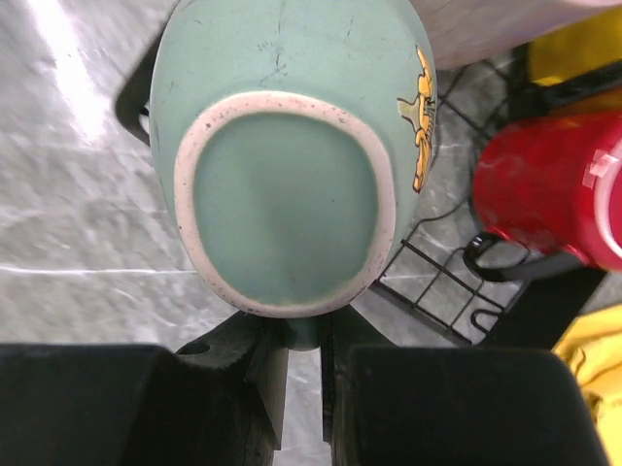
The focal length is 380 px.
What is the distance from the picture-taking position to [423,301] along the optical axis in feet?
0.967

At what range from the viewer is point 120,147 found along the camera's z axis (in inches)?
9.18

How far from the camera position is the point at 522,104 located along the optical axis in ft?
0.765

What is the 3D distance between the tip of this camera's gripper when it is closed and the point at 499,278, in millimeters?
135

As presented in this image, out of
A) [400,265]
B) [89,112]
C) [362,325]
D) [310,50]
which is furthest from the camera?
[400,265]

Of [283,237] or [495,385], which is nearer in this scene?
[495,385]

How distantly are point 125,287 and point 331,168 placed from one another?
22.9 centimetres

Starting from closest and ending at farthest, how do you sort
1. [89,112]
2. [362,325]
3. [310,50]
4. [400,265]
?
[310,50] → [362,325] → [89,112] → [400,265]

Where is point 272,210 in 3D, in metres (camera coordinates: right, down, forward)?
(-0.008, -0.004, 0.069)

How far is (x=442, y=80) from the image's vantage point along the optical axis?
0.863ft

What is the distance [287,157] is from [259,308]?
3.4cm

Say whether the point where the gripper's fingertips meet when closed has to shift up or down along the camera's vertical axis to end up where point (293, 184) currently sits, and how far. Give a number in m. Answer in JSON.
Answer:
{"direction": "up", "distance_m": 0.027}

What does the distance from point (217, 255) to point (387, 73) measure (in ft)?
0.158

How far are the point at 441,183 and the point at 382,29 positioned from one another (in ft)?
0.714

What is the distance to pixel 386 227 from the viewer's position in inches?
2.85

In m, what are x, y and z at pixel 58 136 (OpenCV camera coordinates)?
(-0.155, -0.057, 0.225)

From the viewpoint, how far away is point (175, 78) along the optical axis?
0.072 metres

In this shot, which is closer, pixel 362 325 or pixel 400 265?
pixel 362 325

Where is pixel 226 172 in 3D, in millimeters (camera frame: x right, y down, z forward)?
(-16, -10, 66)

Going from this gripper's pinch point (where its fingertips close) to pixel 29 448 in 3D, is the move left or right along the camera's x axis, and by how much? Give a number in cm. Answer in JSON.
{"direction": "left", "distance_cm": 2.1}

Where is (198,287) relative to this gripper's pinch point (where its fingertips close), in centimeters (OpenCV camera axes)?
(-7.6, 2.0, 11.0)

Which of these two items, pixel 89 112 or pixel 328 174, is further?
pixel 89 112

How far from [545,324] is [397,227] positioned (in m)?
0.228

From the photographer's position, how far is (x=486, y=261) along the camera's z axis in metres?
0.293

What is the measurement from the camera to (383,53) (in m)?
0.074

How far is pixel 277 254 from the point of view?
74 mm

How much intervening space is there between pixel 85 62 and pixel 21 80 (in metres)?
0.036
